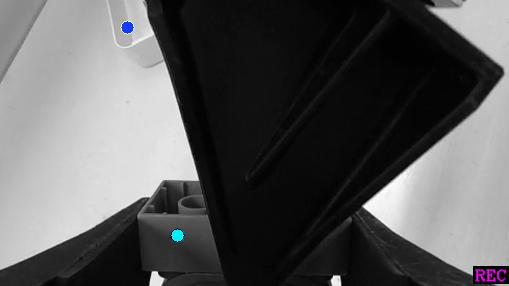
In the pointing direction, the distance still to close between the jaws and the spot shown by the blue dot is 14.1 inches.
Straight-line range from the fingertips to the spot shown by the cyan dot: 1.4 inches.
